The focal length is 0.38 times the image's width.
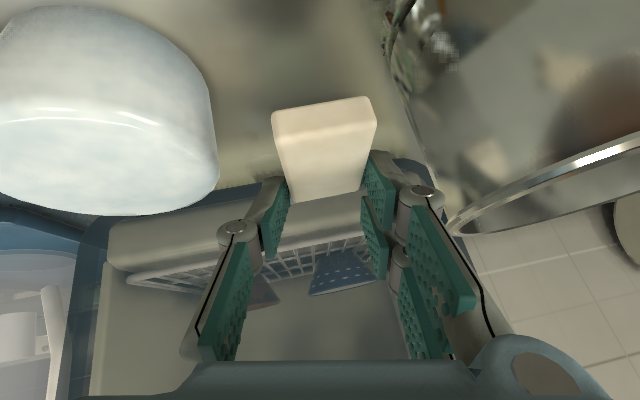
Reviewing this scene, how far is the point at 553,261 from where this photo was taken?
1.909 feet

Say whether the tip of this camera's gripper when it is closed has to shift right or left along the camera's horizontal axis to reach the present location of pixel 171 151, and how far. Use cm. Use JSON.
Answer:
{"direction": "left", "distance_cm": 6.9}

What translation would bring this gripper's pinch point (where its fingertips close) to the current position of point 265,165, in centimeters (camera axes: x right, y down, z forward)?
(-5.6, -3.6, 12.4)

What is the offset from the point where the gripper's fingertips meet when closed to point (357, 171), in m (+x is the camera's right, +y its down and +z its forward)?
(0.016, -0.017, -0.001)

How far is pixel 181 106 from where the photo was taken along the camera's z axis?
0.119 metres

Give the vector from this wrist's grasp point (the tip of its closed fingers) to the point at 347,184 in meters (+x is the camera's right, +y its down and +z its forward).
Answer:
(0.012, -0.011, 0.011)

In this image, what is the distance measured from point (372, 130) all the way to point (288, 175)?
4.2 centimetres

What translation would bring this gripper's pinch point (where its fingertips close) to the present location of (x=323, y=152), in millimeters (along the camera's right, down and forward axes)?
(-1, -22, -23)

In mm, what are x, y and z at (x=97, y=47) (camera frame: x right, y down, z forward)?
(-88, -60, 103)

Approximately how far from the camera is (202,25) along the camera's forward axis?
12.8 cm

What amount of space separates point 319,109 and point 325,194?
0.186 ft

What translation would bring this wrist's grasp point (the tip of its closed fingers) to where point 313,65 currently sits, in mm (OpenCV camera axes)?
(-7, -86, 32)

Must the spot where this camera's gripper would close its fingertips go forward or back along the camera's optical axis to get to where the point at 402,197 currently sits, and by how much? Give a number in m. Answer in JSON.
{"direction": "back", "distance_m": 0.042}

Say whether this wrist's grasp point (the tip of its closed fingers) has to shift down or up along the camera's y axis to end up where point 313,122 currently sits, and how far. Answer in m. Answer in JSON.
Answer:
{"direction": "up", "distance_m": 0.032}

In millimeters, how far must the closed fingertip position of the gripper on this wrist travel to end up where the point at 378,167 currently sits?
33

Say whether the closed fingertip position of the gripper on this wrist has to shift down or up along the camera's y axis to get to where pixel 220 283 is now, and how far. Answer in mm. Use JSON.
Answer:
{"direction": "down", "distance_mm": 21}

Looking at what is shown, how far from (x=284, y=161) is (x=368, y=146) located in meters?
0.036

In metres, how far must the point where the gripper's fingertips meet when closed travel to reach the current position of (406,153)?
0.194

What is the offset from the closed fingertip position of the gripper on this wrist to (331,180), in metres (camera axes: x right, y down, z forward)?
(0.003, -0.013, 0.002)

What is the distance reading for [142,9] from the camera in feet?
0.385
